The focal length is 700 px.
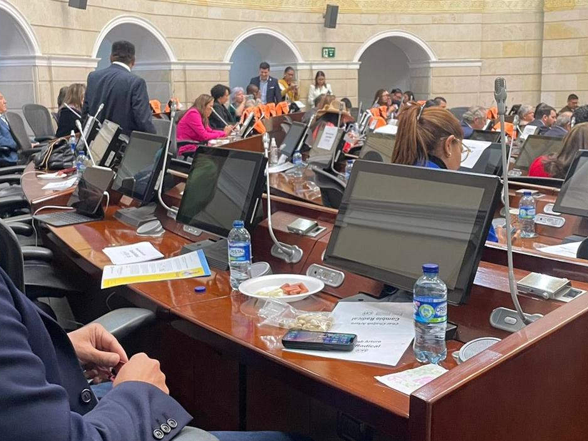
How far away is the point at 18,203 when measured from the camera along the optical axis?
3623 mm

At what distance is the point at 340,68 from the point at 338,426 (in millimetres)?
12368

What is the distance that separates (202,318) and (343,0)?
1259 centimetres

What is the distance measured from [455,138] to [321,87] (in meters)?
9.78

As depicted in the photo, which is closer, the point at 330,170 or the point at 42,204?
the point at 42,204

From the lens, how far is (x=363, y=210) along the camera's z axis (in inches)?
70.6

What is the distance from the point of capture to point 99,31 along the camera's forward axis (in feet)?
32.6

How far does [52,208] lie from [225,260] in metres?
1.50

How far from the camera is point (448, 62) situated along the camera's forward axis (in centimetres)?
1444

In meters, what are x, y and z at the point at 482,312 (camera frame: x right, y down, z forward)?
(0.41, 0.20, 1.58)

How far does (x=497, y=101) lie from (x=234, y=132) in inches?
236

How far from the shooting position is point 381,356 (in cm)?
139

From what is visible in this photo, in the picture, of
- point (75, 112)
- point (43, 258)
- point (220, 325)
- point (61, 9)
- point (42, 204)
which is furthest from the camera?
point (61, 9)

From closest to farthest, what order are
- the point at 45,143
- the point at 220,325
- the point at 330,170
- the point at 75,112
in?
the point at 220,325, the point at 330,170, the point at 75,112, the point at 45,143

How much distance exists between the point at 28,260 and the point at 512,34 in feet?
44.5

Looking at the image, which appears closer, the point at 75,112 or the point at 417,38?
the point at 75,112

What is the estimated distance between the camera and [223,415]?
2234mm

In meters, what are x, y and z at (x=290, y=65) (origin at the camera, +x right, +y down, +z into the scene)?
(-0.06, -2.87, 13.03)

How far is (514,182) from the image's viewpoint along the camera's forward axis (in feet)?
10.3

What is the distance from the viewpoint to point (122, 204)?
3.32m

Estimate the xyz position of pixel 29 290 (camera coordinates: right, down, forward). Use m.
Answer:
(-0.94, 0.25, 2.44)

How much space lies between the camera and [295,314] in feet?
5.45
